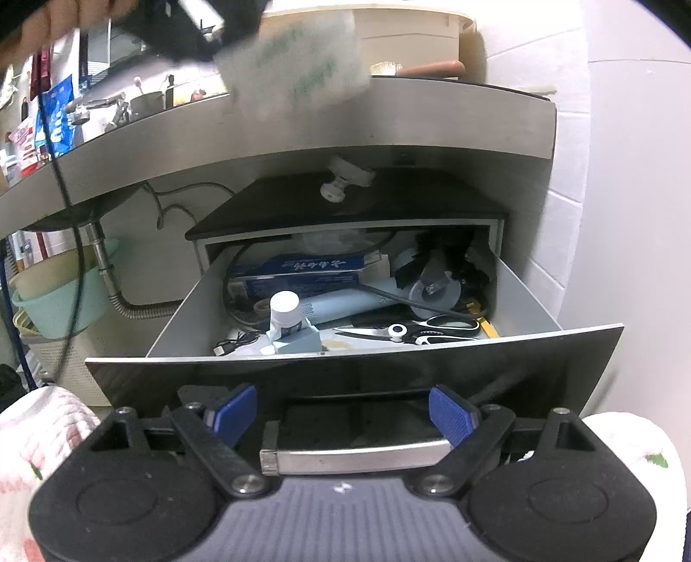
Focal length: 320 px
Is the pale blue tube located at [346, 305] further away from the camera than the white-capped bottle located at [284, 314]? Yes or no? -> Yes
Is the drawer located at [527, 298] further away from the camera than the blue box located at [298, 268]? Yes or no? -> No
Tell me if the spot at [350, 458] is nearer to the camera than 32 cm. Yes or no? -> Yes
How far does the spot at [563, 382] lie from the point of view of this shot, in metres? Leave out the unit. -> 0.234
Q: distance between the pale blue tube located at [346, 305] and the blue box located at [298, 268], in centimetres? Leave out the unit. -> 10.0
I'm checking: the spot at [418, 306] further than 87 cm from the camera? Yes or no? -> No
